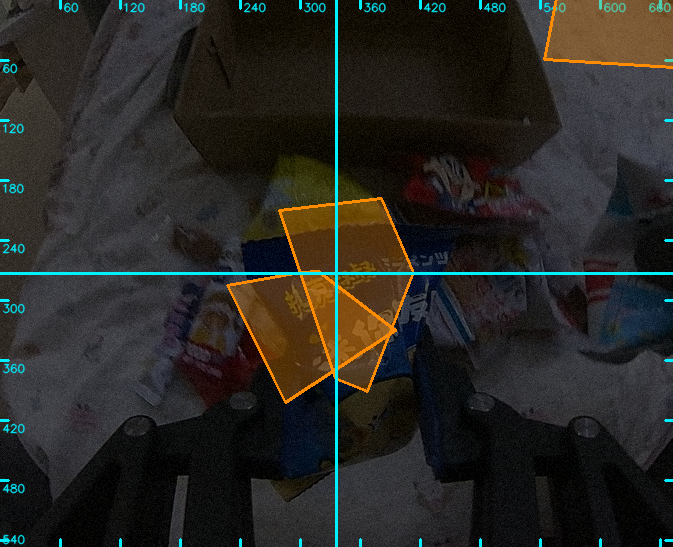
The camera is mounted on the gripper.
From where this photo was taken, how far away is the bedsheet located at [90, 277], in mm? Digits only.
258
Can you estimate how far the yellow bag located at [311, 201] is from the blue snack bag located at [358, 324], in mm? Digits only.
135
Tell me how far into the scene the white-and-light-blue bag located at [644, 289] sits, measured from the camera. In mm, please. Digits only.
104
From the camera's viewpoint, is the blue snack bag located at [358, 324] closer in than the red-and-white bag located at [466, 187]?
Yes
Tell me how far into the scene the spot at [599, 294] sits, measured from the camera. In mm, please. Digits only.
118
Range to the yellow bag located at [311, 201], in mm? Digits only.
216
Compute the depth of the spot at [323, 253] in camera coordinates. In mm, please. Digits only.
96
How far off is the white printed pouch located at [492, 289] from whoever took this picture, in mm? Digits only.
209
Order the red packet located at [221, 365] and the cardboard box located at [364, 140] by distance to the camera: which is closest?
red packet
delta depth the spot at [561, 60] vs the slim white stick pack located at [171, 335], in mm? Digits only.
132
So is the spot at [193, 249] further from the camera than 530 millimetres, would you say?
No
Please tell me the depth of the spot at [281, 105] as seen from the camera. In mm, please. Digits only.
319
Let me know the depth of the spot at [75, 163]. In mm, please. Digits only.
319
